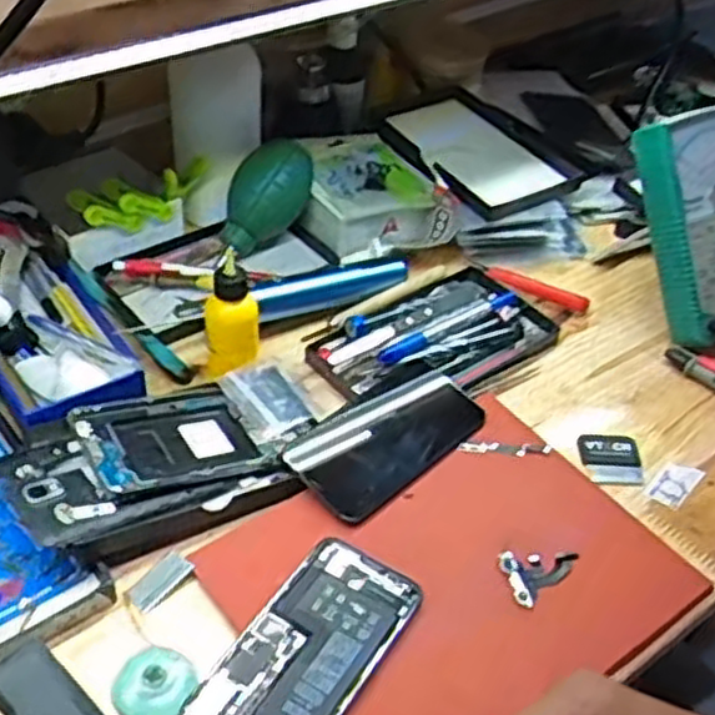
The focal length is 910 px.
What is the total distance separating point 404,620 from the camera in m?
0.502

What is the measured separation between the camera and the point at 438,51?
96.7 centimetres

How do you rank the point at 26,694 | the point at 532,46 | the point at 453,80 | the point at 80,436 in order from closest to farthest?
the point at 26,694
the point at 80,436
the point at 453,80
the point at 532,46

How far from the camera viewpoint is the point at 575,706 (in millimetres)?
341

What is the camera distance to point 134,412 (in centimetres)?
57.3

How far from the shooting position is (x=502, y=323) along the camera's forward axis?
686 millimetres

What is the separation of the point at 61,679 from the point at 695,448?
1.439 feet

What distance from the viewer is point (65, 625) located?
0.482m

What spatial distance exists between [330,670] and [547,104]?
0.660 meters

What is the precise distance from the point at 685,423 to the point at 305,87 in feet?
1.418

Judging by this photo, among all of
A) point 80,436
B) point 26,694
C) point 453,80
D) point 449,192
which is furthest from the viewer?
point 453,80

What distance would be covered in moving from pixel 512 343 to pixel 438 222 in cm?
13.4

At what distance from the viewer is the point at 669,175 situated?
66.5 centimetres

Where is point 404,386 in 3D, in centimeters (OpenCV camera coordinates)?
(3.3, 2.0, 63.7)

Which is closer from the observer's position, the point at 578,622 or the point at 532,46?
the point at 578,622

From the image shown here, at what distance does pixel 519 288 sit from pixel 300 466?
26.3 cm

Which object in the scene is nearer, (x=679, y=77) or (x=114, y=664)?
(x=114, y=664)

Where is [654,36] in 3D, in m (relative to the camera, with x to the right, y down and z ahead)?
(0.360, -0.388, 1.135)

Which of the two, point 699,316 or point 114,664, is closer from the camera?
point 114,664

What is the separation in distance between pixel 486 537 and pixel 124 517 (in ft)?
0.709

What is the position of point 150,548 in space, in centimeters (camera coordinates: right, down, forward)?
(-12.0, 11.1, 52.0)

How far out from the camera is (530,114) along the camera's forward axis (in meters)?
0.892

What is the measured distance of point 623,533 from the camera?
1.854ft
